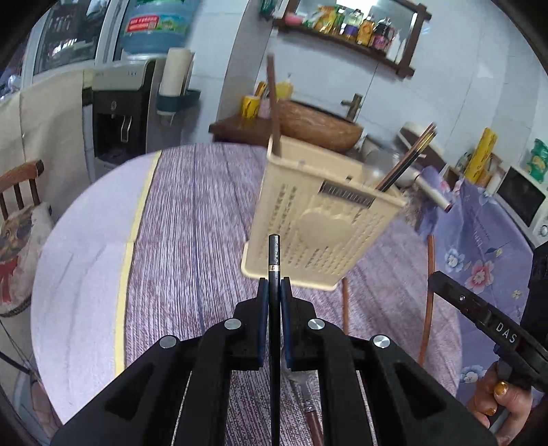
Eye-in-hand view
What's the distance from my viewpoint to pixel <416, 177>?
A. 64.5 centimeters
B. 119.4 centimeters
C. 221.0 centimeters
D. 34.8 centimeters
A. 64.5 centimeters
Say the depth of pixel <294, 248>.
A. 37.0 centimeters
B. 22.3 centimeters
B. 22.3 centimeters
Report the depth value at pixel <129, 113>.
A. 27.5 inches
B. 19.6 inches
B. 19.6 inches
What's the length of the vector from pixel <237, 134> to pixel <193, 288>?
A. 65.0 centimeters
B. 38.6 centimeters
A. 65.0 centimeters
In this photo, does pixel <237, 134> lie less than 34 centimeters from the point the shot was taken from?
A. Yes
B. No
B. No
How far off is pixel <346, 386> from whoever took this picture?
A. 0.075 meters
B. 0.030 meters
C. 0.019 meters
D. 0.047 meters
D. 0.047 meters
